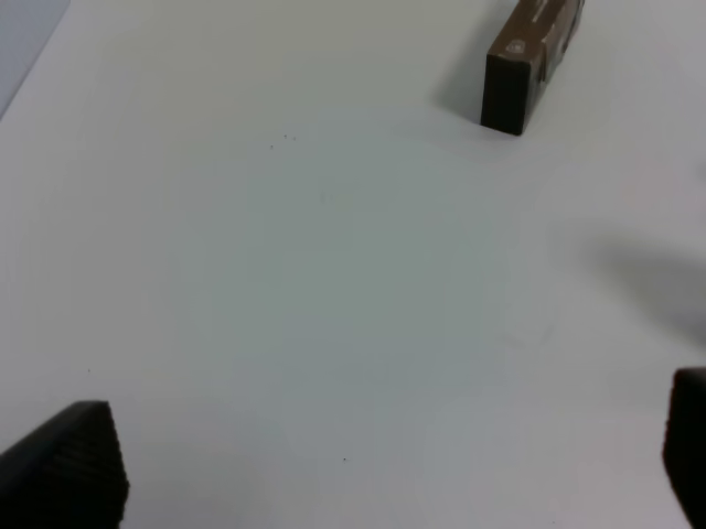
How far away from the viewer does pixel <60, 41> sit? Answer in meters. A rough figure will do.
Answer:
0.63
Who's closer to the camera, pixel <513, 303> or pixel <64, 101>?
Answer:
pixel <513, 303>
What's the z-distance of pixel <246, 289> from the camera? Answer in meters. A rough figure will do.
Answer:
0.46
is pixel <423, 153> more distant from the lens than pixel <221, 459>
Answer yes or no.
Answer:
Yes.
